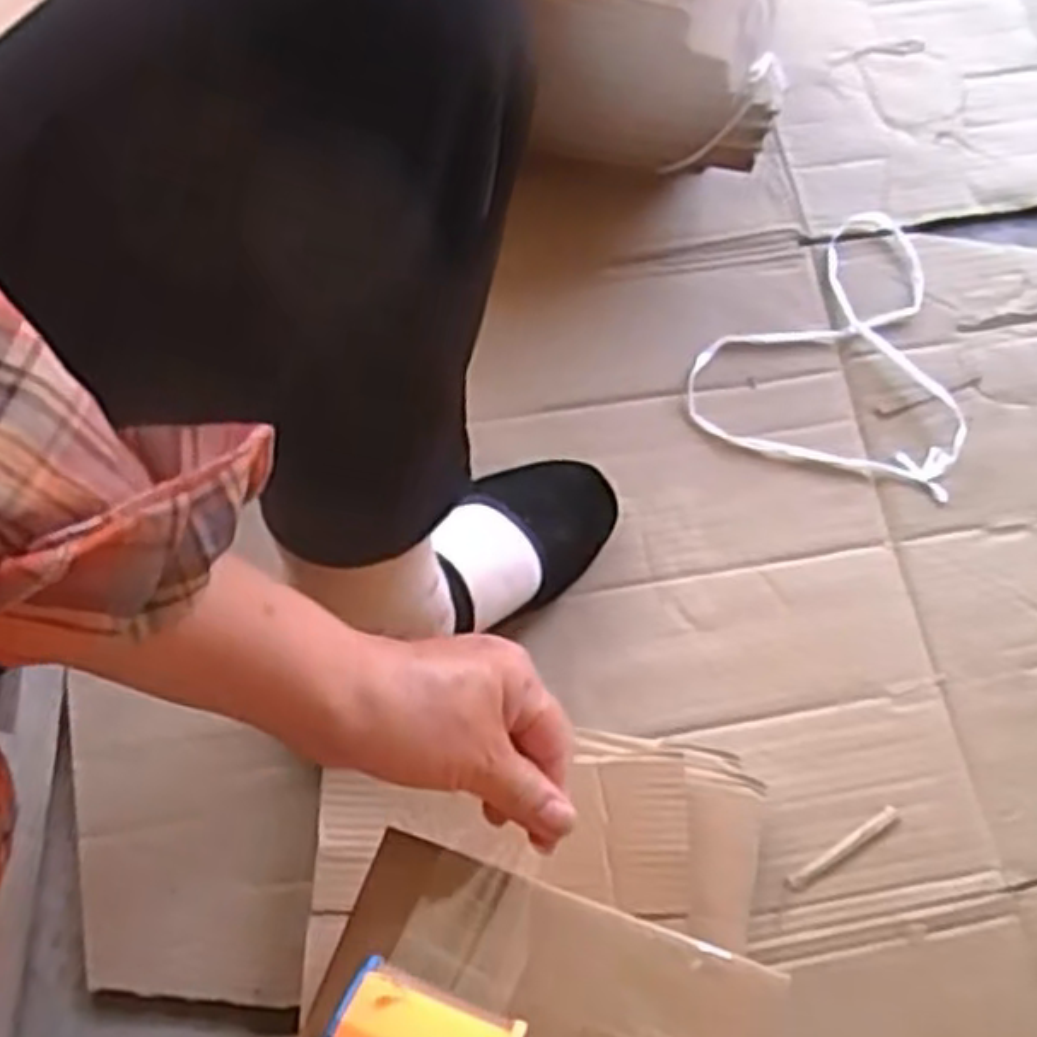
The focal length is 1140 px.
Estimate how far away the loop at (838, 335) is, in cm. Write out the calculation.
Edge pixels: (865, 212), (865, 480)
Actual size ≈ 18.3 cm
Size in pixels = 480 - 212 = 268 px
Distance from the camera = focal length · actual size / size in pixels = 1140 · 18.3 / 268 = 77.8 cm
